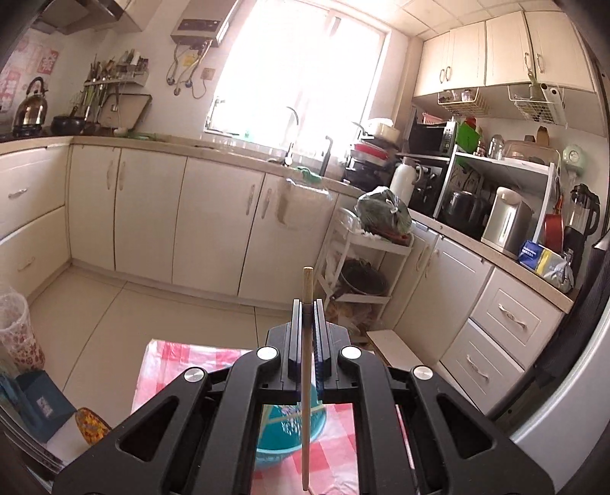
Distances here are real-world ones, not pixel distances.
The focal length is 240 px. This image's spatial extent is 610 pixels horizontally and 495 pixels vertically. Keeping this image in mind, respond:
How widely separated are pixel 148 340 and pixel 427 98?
2.27 m

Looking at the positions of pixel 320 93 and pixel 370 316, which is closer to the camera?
pixel 370 316

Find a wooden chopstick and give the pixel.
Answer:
[307,324]

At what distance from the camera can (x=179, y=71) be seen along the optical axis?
3.524 feet

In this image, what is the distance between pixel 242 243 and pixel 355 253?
0.58 m

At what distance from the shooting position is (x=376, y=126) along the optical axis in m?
1.36

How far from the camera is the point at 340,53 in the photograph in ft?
4.38

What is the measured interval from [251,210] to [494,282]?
3.486 ft

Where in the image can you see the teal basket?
[282, 438]

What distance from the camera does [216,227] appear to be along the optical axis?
41.68 inches

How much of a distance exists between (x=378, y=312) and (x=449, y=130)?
1.20 meters

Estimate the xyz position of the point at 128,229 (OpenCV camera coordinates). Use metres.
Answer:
(-0.881, -0.092, 0.945)

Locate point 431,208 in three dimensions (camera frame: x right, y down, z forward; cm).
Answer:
(73.7, -22.4, 119.7)

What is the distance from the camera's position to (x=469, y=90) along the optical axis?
0.91 metres

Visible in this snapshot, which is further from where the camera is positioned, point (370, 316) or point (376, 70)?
point (376, 70)

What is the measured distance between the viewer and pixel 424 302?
37.32 inches

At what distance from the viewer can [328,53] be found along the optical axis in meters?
1.32

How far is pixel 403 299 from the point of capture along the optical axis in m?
1.08

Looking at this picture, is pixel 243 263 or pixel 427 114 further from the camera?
pixel 427 114
